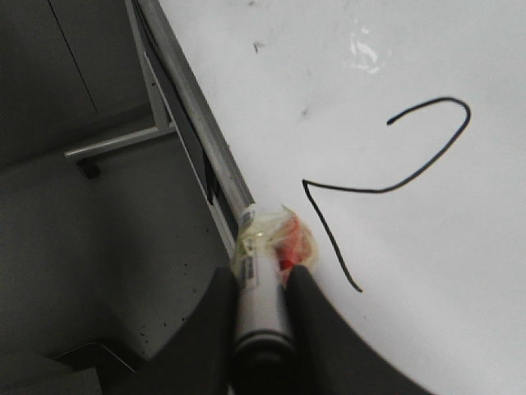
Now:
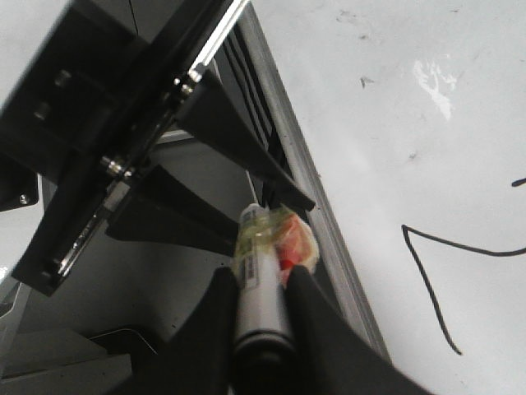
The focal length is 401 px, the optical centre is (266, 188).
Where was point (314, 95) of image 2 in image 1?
[215, 68]
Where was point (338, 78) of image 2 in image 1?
[234, 47]
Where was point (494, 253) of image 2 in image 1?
[378, 191]
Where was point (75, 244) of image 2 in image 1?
moved
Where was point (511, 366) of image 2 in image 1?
[404, 294]
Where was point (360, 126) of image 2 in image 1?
[257, 91]
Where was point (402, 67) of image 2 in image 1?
[287, 28]
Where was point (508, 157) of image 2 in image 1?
[382, 98]
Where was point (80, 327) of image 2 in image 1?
[43, 349]
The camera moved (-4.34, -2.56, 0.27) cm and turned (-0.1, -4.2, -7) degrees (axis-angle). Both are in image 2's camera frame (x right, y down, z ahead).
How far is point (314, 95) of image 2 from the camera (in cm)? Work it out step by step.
Match in image 1: (215, 68)
Lens distortion: small
With the camera's turn undone = (215, 68) rotated by (0.1, 4.2, 7) degrees = (259, 64)
Disparity in x = 259 - 314 = -55 px
Pixels from centre = 259 - 266 = -7 px
Depth = (focal length · move right - pixels from centre · move ahead) / disparity = (401 · (-4.34) - (-7) · 0.27) / (-55) = (-1740.34 - (-1.89)) / (-55) = -1738.45 / (-55) = 31.6 cm
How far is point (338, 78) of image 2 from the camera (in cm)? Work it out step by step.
Match in image 1: (234, 47)
Lens distortion: small
With the camera's turn undone = (234, 47) rotated by (0.1, 4.2, 7) degrees = (281, 45)
Disparity in x = 281 - 338 = -57 px
Pixels from centre = 281 - 266 = 15 px
Depth = (focal length · move right - pixels from centre · move ahead) / disparity = (401 · (-4.34) - 15 · 0.27) / (-57) = (-1740.34 - 4.05) / (-57) = -1744.39 / (-57) = 30.6 cm
